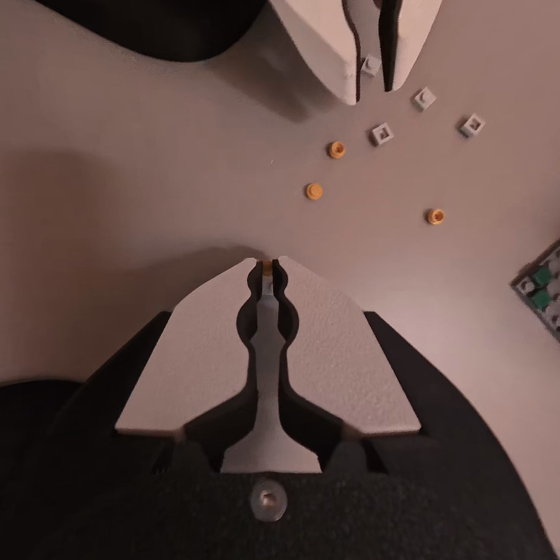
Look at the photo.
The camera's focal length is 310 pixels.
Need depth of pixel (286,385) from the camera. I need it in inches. 2.9 inches.
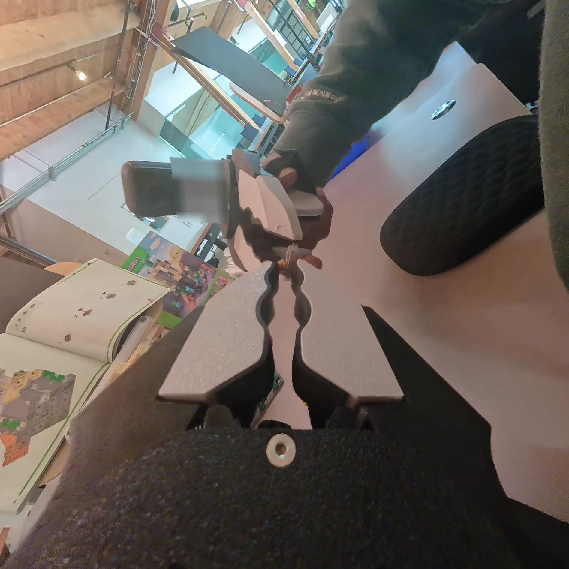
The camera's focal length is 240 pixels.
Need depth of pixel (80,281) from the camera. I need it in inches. 18.6 inches.
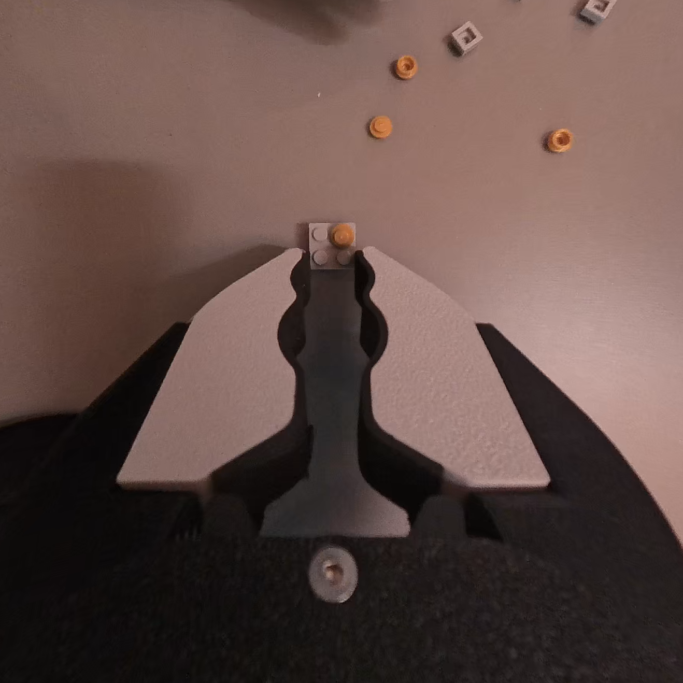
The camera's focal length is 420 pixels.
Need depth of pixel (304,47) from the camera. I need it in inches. 5.5 inches.
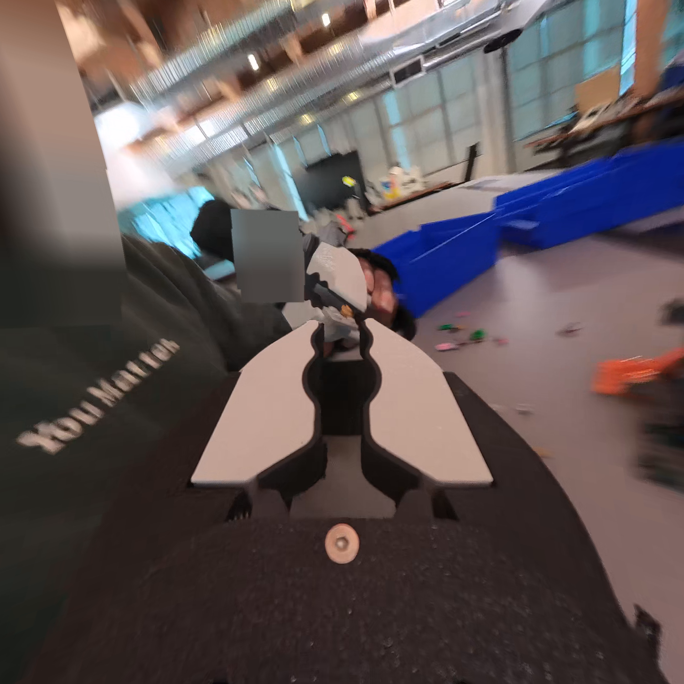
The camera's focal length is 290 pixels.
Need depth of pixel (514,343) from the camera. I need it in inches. 14.0 inches.
